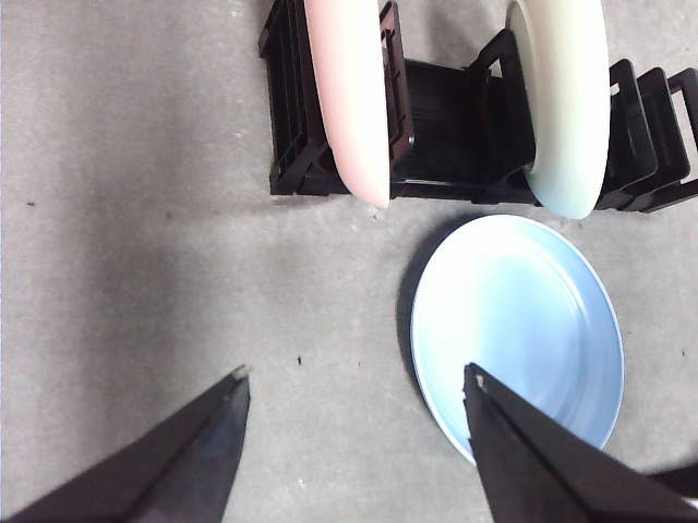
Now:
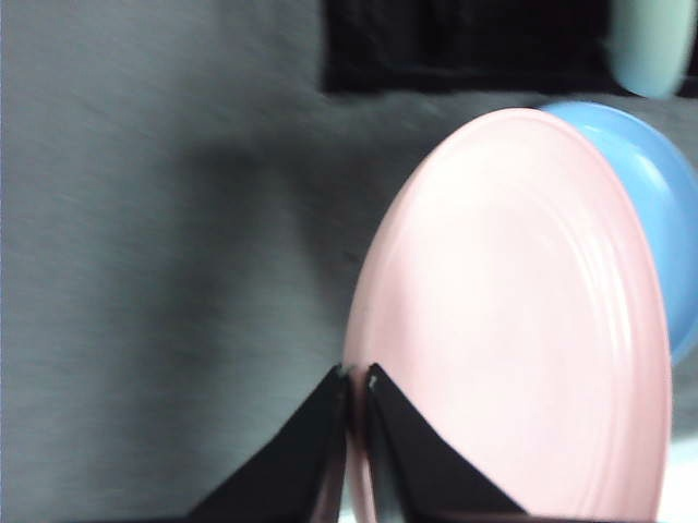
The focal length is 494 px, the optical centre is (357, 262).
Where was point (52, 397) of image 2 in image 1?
out of view
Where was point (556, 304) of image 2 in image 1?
hidden
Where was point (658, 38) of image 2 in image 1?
[578, 181]
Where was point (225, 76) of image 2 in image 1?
[181, 177]
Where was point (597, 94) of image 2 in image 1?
[519, 204]
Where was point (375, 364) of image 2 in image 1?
on the gripper
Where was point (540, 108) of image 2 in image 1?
[472, 216]
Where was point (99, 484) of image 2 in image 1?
out of view
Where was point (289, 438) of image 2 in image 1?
on the gripper
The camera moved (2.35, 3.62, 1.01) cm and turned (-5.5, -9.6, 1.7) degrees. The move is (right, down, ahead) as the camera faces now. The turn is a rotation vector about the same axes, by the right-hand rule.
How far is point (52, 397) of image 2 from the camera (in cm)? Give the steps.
Match in image 1: out of view, so can't triangulate
Depth ≈ 26.7 cm
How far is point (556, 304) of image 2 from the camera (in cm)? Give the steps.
Match in image 1: hidden, so can't triangulate
Depth ≈ 21.3 cm
